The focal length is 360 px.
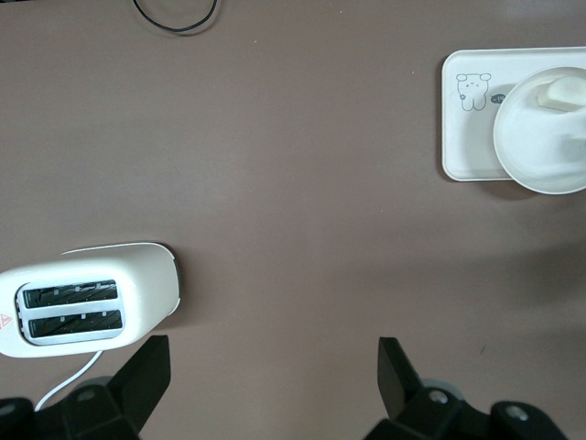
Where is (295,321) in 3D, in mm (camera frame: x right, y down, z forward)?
(-1, 176, 644)

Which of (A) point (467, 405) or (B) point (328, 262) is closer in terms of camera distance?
(A) point (467, 405)

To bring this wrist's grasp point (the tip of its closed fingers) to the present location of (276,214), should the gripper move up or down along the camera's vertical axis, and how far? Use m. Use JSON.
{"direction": "up", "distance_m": 0.078}

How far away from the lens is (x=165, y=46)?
609mm

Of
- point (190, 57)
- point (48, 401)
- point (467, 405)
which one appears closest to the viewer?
point (467, 405)

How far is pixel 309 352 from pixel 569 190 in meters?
0.53

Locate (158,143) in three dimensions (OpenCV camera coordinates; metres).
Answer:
(-0.240, -0.141, 0.621)

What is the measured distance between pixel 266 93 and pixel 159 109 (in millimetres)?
189

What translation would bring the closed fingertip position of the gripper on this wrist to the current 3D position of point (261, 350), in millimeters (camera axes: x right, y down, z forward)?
(-53, 169, 484)

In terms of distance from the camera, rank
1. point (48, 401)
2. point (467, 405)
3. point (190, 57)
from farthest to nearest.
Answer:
point (48, 401), point (190, 57), point (467, 405)

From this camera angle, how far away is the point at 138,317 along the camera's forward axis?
0.48 metres

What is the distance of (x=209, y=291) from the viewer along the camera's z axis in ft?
2.10

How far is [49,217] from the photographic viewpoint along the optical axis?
24.79 inches

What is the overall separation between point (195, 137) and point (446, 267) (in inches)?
19.79

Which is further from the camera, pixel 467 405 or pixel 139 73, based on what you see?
pixel 139 73

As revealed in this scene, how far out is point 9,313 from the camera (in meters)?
0.48

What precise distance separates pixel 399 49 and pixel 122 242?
1.953ft

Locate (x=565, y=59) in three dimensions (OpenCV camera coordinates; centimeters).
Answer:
(46.5, -28.4, 60.9)

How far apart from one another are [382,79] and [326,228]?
0.28 metres

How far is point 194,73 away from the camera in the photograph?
612 millimetres

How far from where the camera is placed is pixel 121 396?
0.370ft

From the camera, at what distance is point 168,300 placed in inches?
22.88

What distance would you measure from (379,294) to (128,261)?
1.376 ft

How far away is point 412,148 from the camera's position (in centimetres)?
62.2

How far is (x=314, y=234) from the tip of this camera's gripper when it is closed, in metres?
0.47

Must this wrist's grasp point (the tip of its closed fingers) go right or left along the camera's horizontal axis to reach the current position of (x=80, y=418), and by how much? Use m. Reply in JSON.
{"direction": "left", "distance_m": 0.047}

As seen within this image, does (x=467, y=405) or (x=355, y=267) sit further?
(x=355, y=267)
